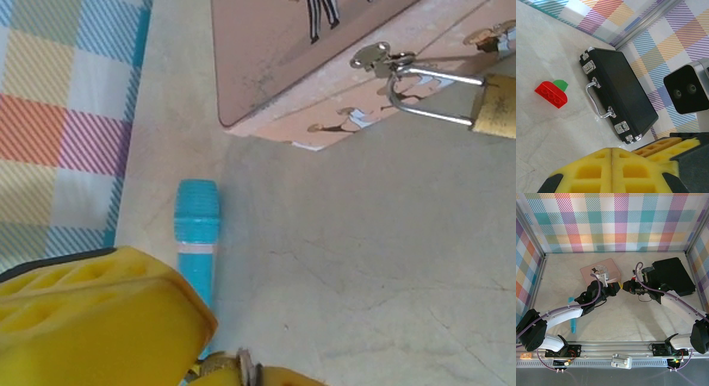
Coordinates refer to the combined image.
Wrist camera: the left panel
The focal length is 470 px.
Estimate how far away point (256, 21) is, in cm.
30.2
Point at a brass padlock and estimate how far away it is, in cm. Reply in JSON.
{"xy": [501, 108], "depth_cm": 23.8}
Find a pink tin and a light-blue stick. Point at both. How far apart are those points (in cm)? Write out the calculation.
Pink tin: pixel (346, 26), depth: about 23.9 cm
Light-blue stick: pixel (195, 235), depth: about 44.0 cm
Gap in the image plane: about 15.0 cm
Depth gap = 44.0 - 23.9 = 20.1 cm
Distance = sqrt(gap in the image plane^2 + depth gap^2) = sqrt(15.0^2 + 20.1^2) = 25.1 cm
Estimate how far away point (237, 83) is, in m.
0.311
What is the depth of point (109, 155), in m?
0.730
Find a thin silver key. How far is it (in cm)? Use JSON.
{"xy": [247, 374], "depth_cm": 8.5}
